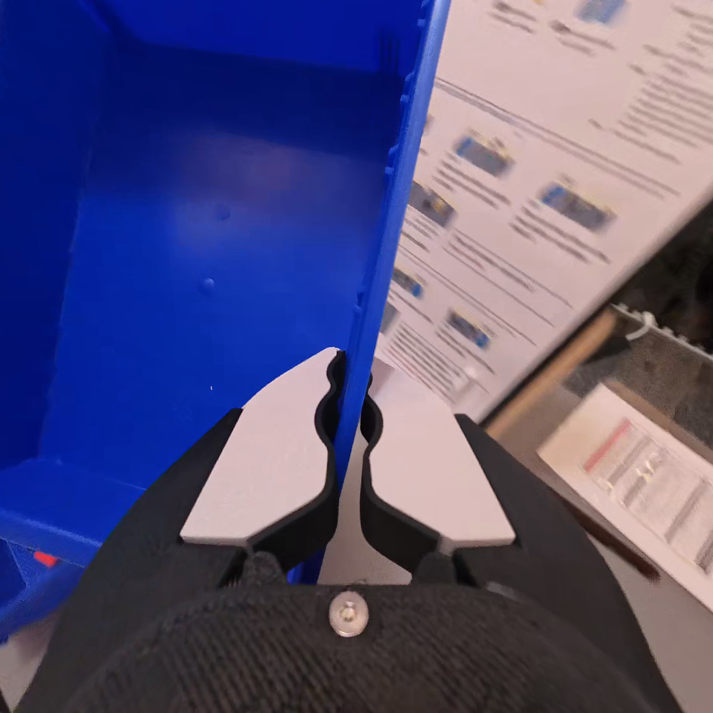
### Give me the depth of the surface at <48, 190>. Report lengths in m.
0.190

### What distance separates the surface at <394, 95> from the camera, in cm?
18.7

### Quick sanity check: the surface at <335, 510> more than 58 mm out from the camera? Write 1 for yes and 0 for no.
1

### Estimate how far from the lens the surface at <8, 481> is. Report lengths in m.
0.180

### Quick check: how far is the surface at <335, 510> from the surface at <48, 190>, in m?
0.236

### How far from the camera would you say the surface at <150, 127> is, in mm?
200

